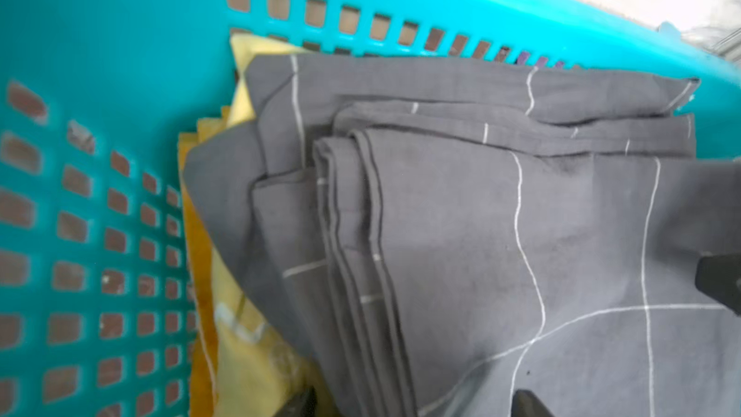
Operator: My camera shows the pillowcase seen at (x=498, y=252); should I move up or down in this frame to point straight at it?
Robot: up
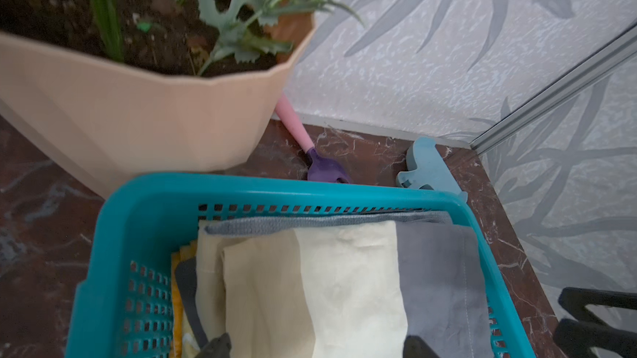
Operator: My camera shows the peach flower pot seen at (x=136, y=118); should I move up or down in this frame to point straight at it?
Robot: up
